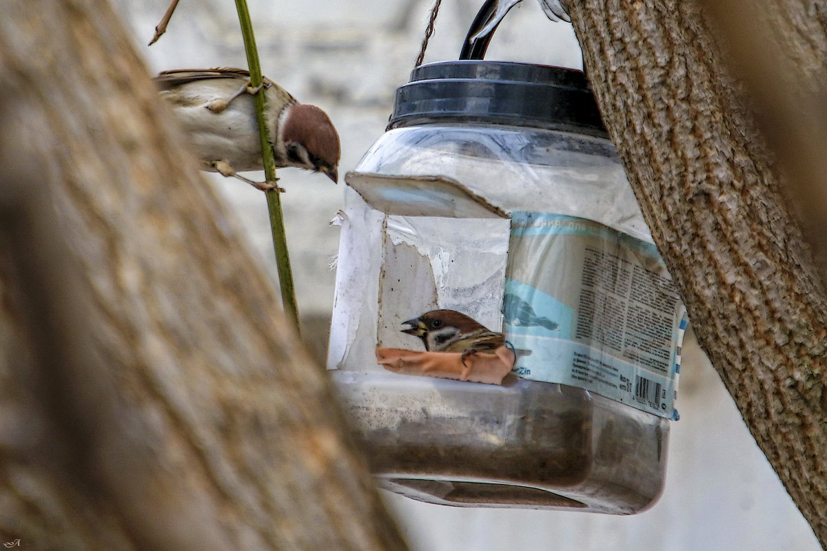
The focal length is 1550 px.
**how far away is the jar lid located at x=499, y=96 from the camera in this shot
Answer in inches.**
32.6 in

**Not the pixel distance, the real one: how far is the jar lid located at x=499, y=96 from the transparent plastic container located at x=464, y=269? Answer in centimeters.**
9.5 cm

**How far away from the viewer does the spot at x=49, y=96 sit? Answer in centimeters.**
51.4 cm

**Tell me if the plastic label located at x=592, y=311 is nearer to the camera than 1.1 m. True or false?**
True

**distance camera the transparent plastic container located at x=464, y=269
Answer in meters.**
0.818 m

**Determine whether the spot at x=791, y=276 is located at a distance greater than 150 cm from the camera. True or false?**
False

